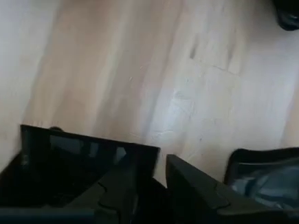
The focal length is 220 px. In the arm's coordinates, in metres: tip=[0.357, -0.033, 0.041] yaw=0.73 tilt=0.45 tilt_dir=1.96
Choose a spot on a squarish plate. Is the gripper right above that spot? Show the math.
Squarish plate: pixel (82, 168)
Spot straight below the gripper: (138, 157)
Error right in the picture ≈ -0.034 m
Error up in the picture ≈ -0.005 m
Picture right, in the arm's axes = (cos(yaw), sin(yaw)) = (cos(0.73), sin(0.73)) = (0.745, 0.667)
Picture up, in the arm's axes = (-sin(yaw), cos(yaw)) = (-0.667, 0.745)
Move = error right × picture right + error up × picture up = -0.034 × (0.745, 0.667) + (-0.005) × (-0.667, 0.745) = (-0.022, -0.026) m
New position = tip + move = (0.357, -0.033) + (-0.022, -0.026) = (0.335, -0.059) m
Length of the move = √((-0.022)² + (-0.026)²) = 0.034 m
Lined up (within 0.02 m)? 0.034 ≥ 0.02, so no
